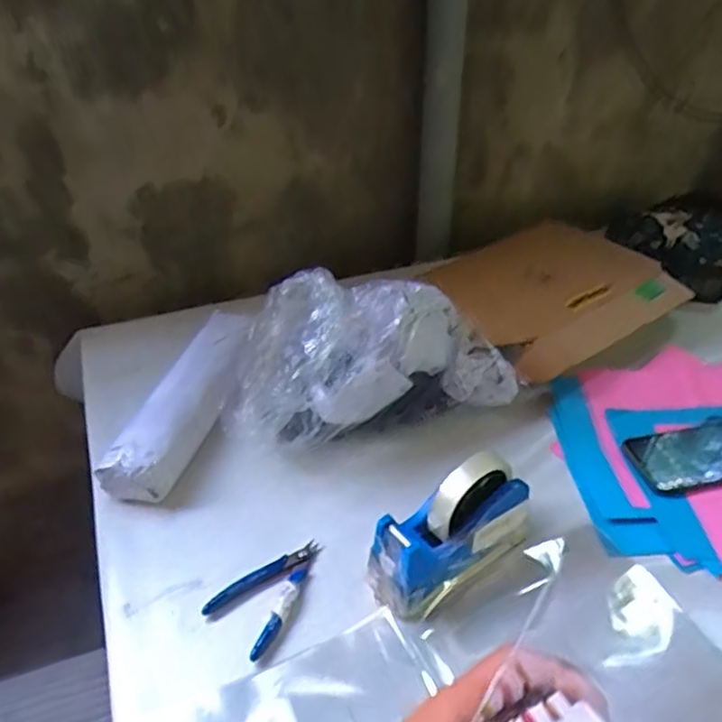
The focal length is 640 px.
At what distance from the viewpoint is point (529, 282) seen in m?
0.902

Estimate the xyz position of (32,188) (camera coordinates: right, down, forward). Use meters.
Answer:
(-0.501, -0.263, 0.977)

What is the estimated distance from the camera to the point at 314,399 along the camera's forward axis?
64.0cm

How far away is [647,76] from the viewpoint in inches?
44.55

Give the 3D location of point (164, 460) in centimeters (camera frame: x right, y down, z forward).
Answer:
(-20.3, 10.3, 66.5)

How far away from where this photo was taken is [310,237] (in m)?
1.110

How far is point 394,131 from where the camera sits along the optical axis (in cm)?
103.2

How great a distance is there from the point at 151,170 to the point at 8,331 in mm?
342

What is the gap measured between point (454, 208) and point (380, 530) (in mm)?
745

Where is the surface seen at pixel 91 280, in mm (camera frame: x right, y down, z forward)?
(-411, -123, 979)

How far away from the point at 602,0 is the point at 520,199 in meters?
0.331

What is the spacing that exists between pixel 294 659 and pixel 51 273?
682mm

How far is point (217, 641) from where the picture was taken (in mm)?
560

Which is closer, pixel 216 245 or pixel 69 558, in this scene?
pixel 216 245

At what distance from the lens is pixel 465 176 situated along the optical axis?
1136 mm

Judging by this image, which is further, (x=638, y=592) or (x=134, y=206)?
(x=134, y=206)

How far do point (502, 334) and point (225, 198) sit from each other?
473 mm

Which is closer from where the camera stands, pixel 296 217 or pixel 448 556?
pixel 448 556

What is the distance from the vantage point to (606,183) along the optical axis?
1.234 meters

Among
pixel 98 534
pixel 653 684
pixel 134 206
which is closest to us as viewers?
pixel 653 684

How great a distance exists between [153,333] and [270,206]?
0.273m

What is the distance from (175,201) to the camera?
0.942 m

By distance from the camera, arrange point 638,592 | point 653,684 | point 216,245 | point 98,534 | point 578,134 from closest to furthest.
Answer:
1. point 653,684
2. point 638,592
3. point 98,534
4. point 216,245
5. point 578,134
